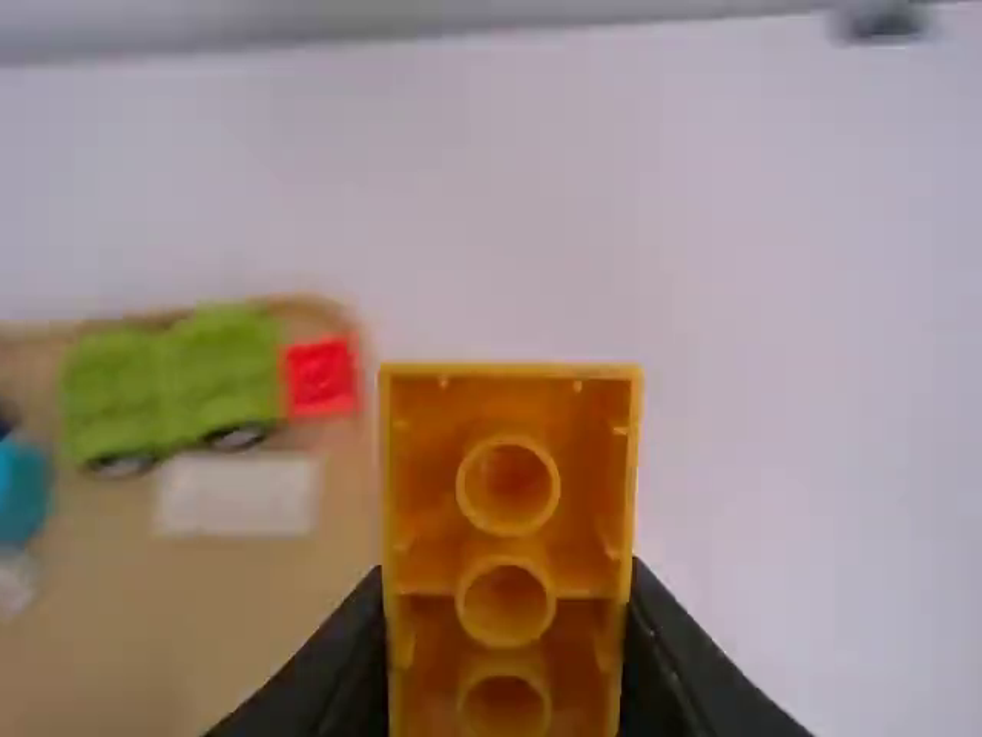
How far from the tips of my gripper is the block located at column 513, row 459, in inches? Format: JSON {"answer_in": 1.0}
